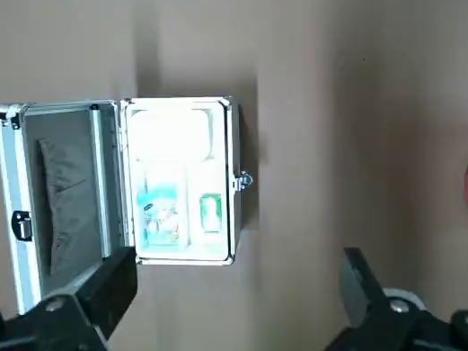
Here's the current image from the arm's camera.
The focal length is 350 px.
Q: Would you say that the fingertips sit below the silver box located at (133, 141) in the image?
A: yes
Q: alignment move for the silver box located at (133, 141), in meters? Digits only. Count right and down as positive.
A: -0.184, -0.003
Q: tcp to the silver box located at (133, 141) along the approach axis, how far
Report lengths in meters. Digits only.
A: 0.357
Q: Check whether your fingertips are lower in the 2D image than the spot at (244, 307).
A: no
